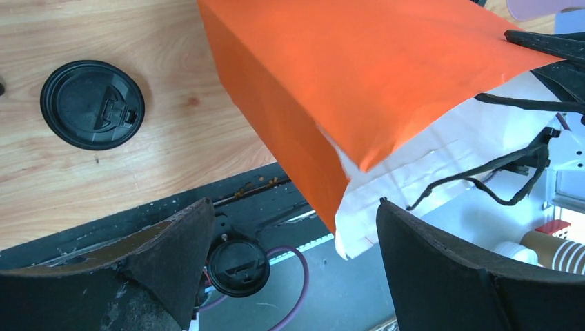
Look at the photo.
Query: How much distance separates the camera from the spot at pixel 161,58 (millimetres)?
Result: Seen from the camera, the spot at pixel 161,58 lies at a depth of 371 mm.
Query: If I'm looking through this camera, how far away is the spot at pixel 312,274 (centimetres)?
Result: Seen from the camera, the spot at pixel 312,274 lies at a depth of 53.2 cm.
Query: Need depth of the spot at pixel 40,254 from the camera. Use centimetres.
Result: In this image, the depth of the spot at pixel 40,254 is roughly 37.2 cm.
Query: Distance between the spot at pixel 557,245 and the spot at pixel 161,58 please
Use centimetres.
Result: The vector from the spot at pixel 557,245 to the spot at pixel 161,58 has a length of 88.7 cm.
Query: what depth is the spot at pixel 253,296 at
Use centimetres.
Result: In camera coordinates, the spot at pixel 253,296 has a depth of 49.5 cm.
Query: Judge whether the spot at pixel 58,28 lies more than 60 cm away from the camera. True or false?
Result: False.
